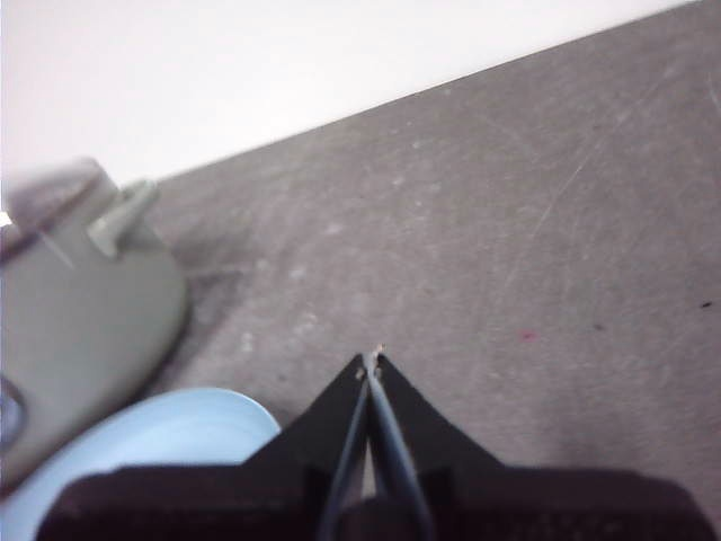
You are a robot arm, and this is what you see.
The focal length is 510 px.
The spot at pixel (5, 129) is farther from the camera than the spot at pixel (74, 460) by 506 mm.
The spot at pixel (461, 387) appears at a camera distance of 273 mm.
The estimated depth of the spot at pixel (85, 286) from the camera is 327 mm.
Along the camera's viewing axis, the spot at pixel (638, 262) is 298 mm out.
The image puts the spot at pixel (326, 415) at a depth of 95 mm.
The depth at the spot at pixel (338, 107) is 744 mm.
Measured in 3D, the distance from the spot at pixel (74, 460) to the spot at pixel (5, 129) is 735 mm.
